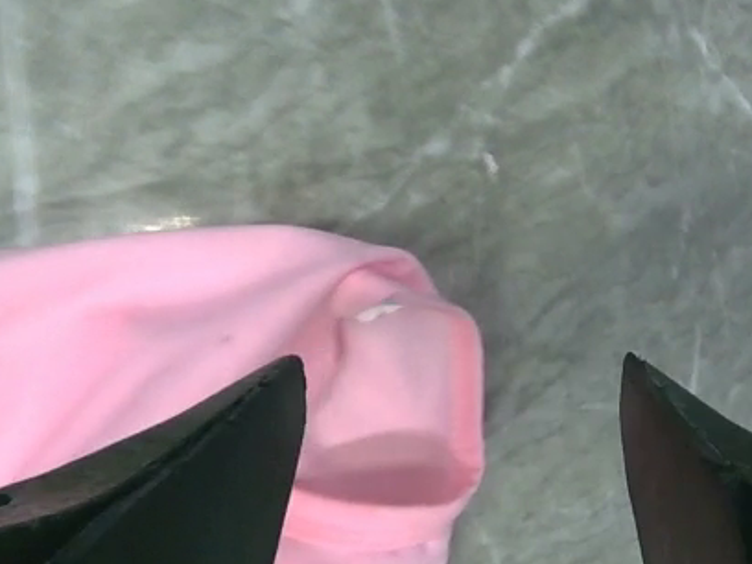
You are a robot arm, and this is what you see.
Laterally, the pink cloth at 58,351 lies away from the gripper tips by 12.5 centimetres left.
